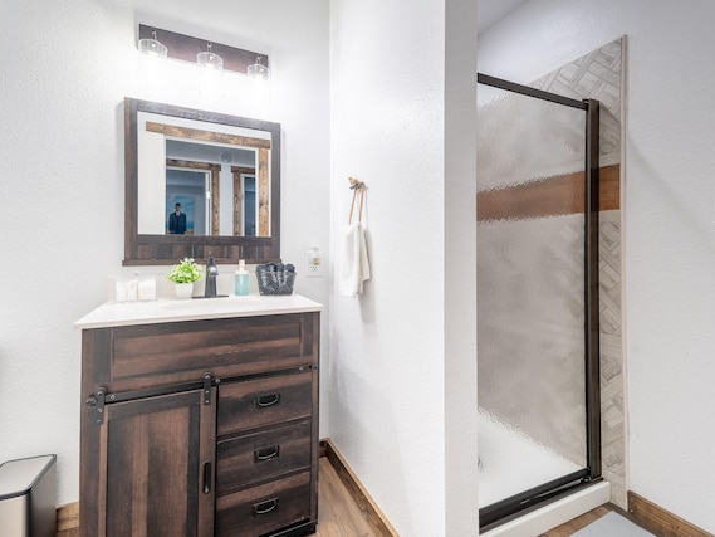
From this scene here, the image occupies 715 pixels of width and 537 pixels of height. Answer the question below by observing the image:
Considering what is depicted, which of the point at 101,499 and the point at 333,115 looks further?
the point at 333,115

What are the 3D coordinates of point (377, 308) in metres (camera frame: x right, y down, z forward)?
(0.09, 0.17, 1.49)

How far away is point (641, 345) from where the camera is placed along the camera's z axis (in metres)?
1.45

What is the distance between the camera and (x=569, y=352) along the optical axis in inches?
62.0

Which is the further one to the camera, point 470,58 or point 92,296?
point 92,296

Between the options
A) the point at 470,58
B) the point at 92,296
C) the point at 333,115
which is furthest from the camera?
the point at 333,115

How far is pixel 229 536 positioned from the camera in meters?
1.29

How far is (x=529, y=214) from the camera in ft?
4.87

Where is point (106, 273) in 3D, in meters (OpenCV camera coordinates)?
(-1.09, 0.02, 1.58)

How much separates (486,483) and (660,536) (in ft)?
2.32

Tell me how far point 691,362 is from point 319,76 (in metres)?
2.12

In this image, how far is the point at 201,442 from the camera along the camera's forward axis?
4.08 ft

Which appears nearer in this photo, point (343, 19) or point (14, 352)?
point (14, 352)

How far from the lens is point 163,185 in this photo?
165 cm

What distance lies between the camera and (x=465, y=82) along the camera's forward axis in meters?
1.07

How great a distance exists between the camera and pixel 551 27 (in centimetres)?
182

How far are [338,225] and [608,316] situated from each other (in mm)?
1335

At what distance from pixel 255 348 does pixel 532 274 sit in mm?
1164

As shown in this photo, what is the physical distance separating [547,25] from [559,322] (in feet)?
5.07

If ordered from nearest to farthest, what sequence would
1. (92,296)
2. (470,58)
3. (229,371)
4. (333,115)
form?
(470,58)
(229,371)
(92,296)
(333,115)

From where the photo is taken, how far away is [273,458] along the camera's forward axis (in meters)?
1.35

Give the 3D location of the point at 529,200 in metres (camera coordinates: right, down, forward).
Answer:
(0.73, -0.29, 1.48)

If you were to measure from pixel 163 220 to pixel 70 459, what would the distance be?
42.2 inches
